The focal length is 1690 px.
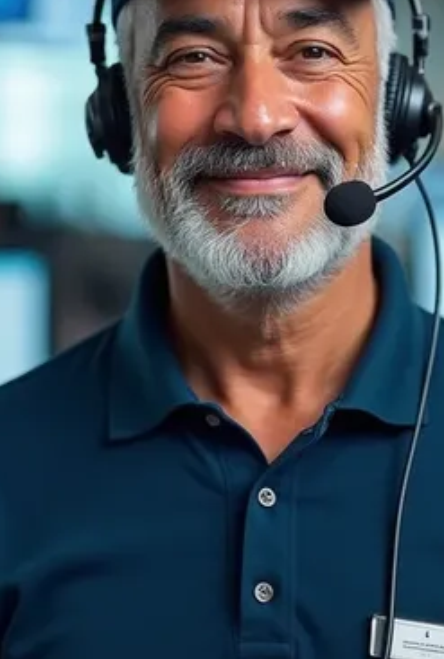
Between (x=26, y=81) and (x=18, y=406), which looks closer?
(x=18, y=406)

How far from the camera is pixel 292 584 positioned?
1211mm

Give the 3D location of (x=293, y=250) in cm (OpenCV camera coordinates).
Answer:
(5, -6, 126)

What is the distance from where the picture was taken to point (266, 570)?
1.21m

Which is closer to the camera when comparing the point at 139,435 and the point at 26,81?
the point at 139,435

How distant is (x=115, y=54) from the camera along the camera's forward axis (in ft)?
4.71

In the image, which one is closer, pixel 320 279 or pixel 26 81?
pixel 320 279

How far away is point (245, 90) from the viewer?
1243 millimetres

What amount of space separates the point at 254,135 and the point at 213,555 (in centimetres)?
31

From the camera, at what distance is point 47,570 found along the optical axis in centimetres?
124

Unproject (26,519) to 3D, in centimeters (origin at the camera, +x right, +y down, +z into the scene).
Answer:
(-15, 14, 128)

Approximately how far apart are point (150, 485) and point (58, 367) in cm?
18

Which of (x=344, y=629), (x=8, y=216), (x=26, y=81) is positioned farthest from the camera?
(x=26, y=81)

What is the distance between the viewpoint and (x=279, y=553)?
3.99 ft

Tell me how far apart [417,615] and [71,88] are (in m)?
13.0

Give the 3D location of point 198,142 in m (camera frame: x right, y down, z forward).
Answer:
(-0.02, -0.14, 1.27)

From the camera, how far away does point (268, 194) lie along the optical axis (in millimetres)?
1267

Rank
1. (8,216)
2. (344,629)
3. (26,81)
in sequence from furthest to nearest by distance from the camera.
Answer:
1. (26,81)
2. (8,216)
3. (344,629)

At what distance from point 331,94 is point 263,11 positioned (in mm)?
81

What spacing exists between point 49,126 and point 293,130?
12993mm

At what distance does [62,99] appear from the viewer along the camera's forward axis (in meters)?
14.0

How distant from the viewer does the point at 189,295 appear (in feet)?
4.46
